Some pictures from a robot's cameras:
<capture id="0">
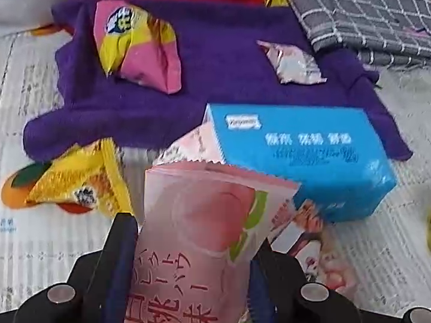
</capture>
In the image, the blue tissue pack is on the right.
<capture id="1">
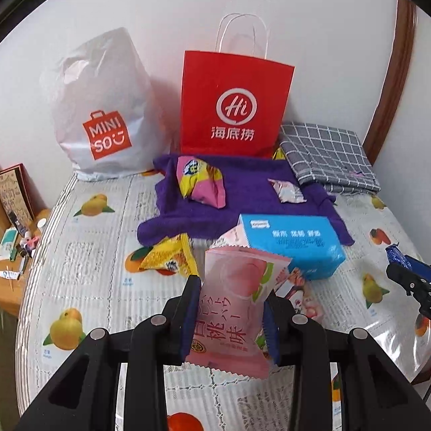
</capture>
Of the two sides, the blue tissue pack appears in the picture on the right.
